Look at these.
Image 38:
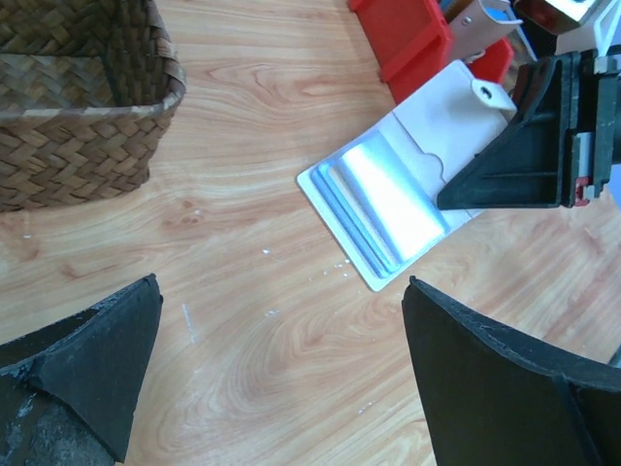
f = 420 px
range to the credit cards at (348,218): 316 mm
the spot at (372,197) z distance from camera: 312 mm
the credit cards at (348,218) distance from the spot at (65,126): 204 mm
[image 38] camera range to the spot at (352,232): 315 mm
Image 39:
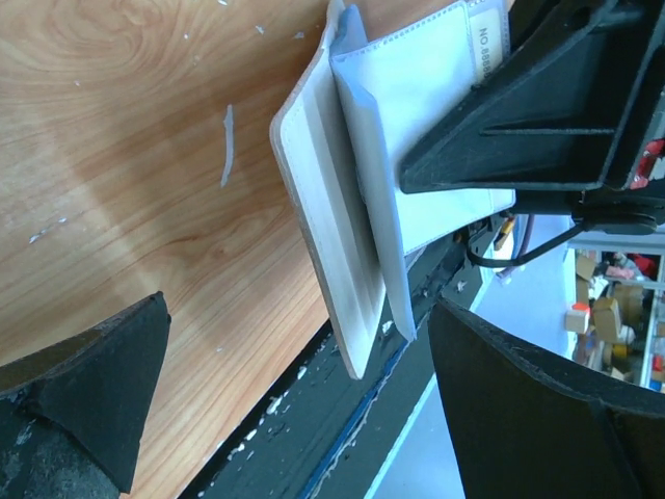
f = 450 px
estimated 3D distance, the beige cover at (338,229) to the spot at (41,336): 99 mm
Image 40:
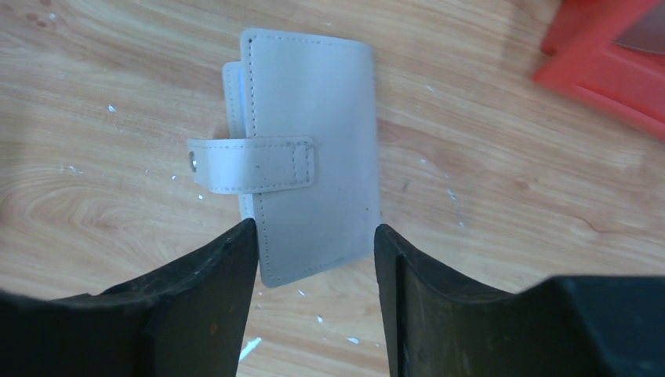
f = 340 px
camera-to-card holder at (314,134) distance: 155 mm
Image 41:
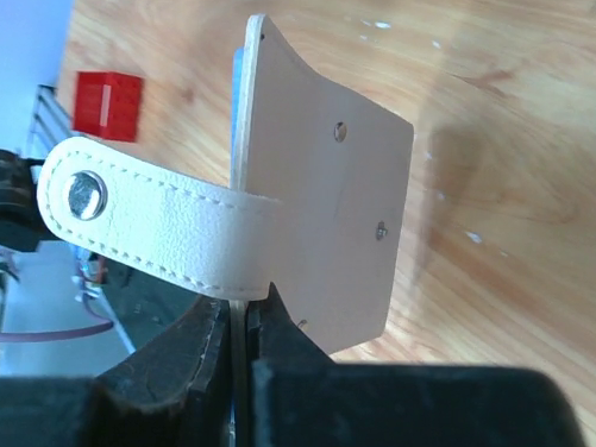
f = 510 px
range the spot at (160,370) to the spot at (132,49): 493 mm
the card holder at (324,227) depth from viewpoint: 156 mm
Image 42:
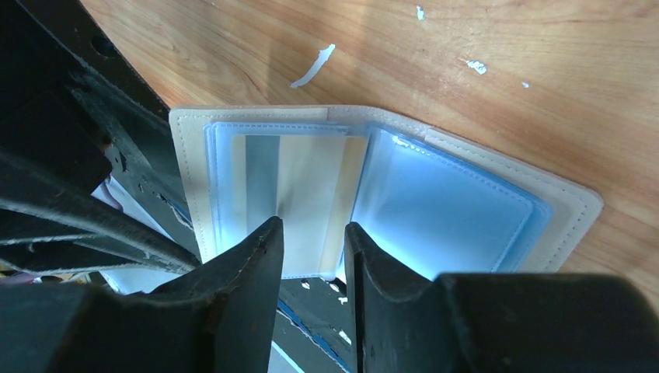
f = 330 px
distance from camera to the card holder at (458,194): 124 mm
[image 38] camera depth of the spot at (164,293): 226 mm
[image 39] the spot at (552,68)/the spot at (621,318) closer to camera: the spot at (552,68)
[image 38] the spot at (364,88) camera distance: 405 mm
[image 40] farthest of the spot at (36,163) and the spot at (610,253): the spot at (610,253)
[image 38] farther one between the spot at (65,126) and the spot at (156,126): the spot at (156,126)
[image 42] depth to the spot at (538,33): 94 mm
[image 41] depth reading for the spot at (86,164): 95 mm
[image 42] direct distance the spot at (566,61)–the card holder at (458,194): 53 mm
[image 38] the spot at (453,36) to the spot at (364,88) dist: 88 mm
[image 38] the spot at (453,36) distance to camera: 380 mm
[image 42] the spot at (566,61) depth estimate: 93 mm
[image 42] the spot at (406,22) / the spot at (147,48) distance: 202 mm
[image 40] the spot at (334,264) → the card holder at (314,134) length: 65 mm
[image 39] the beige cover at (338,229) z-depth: 151 mm
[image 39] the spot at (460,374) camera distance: 122 mm
